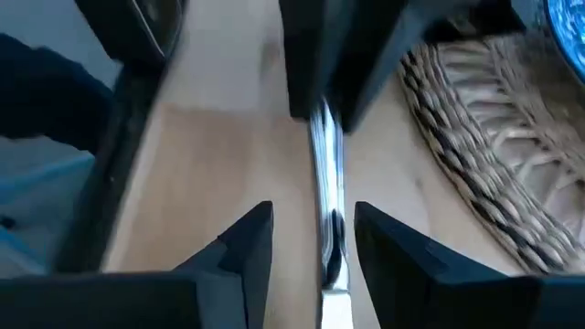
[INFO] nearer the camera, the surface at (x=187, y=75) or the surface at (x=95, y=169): the surface at (x=95, y=169)
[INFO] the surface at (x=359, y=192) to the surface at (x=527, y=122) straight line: 10.7 centimetres
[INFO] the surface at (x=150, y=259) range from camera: 11.9 centimetres
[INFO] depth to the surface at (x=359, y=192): 14.0 centimetres
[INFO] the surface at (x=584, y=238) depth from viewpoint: 13.1 centimetres
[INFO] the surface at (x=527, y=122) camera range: 16.1 centimetres
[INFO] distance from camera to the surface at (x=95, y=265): 11.8 centimetres
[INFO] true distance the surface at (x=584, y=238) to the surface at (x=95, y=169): 22.5 centimetres
